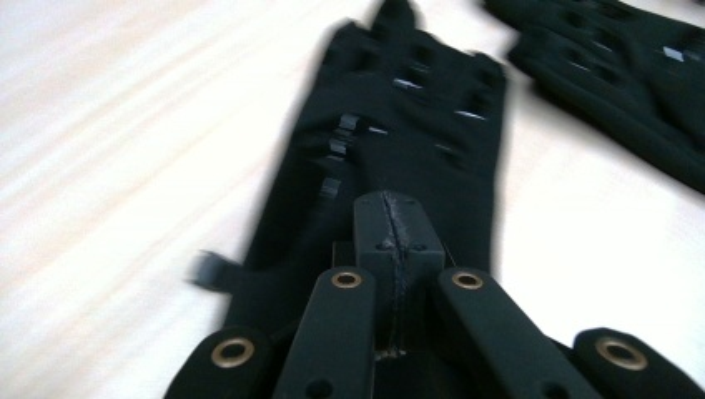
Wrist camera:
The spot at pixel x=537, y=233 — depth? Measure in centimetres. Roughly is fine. about 15 centimeters
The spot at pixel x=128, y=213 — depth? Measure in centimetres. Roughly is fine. about 15 centimeters
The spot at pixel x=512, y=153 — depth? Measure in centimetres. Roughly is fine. about 17 centimeters
